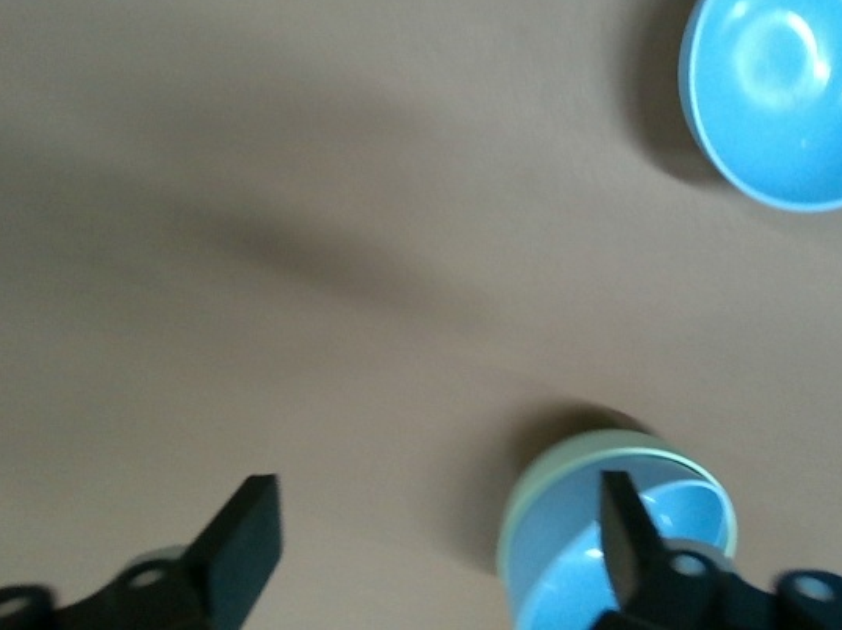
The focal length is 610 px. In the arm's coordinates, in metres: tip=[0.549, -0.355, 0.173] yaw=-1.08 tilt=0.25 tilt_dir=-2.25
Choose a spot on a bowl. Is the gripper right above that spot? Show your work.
Bowl: pixel (828, 35)
Where the gripper would land: (427, 272)
Gap right in the picture: about 0.209 m
Gap up in the picture: about 0.120 m
Picture right, in the arm's axes = (cos(yaw), sin(yaw)) = (cos(-1.08), sin(-1.08)) = (0.471, -0.882)
Picture up, in the arm's axes = (-sin(yaw), cos(yaw)) = (0.882, 0.471)
Move = gap right * picture right + gap up * picture up = 0.209 * (0.471, -0.882) + 0.120 * (0.882, 0.471) = (0.204, -0.128) m
New position = tip + move = (0.549, -0.355) + (0.204, -0.128) = (0.753, -0.483) m
Length of the move = sqrt(0.204^2 + (-0.128)^2) = 0.241 m
Lined up (within 0.02 m)? 0.241 >= 0.02, so no
